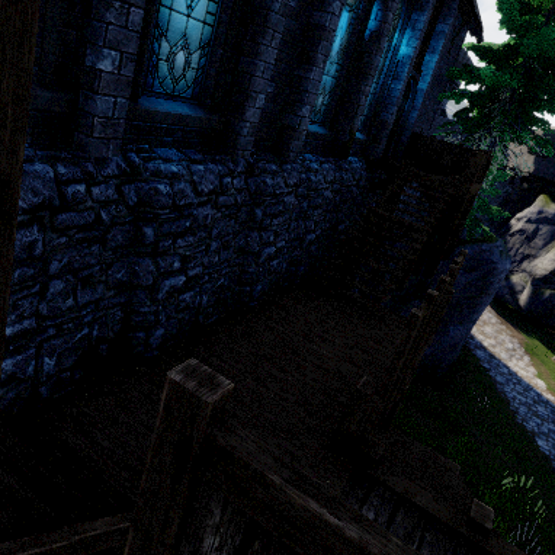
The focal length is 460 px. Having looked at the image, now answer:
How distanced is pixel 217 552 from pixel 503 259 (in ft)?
61.0

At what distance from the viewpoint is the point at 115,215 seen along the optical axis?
574 cm

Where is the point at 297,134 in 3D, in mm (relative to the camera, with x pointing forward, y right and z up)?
(9251, 369, 2925)

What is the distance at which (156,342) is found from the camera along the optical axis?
702 centimetres

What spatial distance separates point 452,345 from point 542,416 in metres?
4.84

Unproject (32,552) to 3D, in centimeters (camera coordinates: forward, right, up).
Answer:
(324, -167, -186)

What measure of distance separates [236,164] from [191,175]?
1.48 meters

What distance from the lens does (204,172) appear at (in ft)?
22.9

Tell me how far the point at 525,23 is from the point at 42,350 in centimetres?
1913

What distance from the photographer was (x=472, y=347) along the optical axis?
23860mm

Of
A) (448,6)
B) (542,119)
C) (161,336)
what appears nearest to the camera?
(161,336)

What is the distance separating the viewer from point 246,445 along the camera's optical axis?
1.31m

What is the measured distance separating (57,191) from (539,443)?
18.8 meters

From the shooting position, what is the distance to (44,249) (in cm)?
492

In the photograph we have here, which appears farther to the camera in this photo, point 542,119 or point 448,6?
point 542,119

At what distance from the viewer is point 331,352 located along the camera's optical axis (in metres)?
8.73

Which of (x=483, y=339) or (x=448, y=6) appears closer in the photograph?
(x=448, y=6)

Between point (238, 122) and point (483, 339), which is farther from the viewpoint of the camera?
point (483, 339)

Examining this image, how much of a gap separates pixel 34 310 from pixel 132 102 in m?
2.81

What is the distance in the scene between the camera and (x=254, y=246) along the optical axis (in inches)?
357

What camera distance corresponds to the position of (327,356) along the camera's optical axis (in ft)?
28.0

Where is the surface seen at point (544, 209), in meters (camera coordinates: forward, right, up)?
(32.69, 18.34, 4.80)

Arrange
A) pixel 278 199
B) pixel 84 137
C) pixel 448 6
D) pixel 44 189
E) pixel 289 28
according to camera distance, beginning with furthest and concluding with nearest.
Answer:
pixel 448 6 → pixel 278 199 → pixel 289 28 → pixel 84 137 → pixel 44 189
